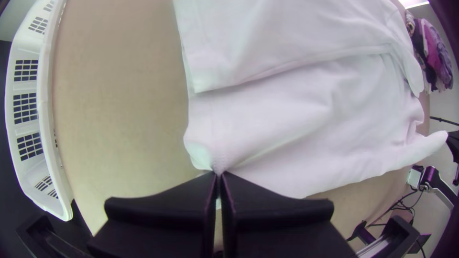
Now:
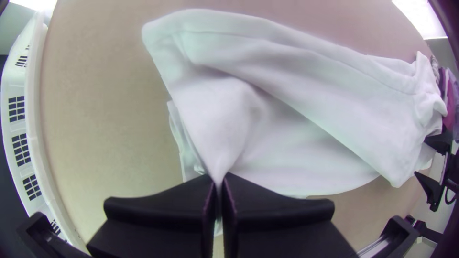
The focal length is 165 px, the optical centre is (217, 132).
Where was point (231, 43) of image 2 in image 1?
out of view
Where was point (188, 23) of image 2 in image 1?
out of view
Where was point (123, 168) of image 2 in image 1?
[124, 34]
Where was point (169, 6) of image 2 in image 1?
out of view
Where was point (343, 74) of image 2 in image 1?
out of view
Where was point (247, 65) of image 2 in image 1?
out of view
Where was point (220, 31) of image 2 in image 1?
out of view
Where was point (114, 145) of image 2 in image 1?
[123, 20]
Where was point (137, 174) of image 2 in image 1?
[135, 35]
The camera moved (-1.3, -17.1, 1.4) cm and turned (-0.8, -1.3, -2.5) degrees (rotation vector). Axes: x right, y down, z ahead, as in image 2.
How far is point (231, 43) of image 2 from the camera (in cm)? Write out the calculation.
In image 1: out of view, so can't triangulate
Estimated depth: about 13.3 cm
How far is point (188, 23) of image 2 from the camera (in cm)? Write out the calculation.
In image 1: out of view, so can't triangulate
Estimated depth: about 12.8 cm
